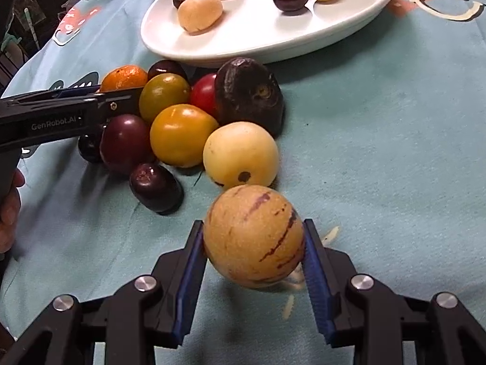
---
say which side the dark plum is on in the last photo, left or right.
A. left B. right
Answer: A. left
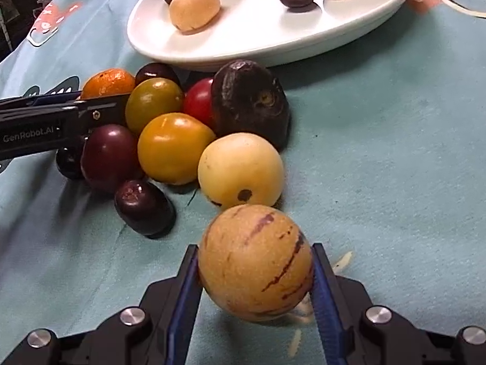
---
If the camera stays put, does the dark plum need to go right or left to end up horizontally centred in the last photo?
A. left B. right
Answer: B. right
